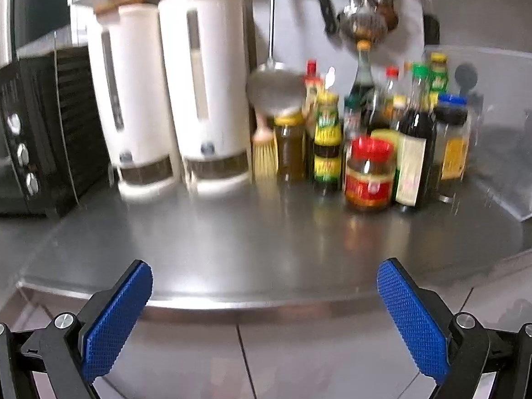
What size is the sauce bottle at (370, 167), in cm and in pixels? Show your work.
True span ≈ 12.0 cm
Edges: (366, 211), (374, 136)
Span in pixels = √((374 − 366)² + (211 − 136)²) = 75 px
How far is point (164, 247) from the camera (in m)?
0.40
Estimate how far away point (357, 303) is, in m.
0.29
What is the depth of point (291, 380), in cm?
41.7
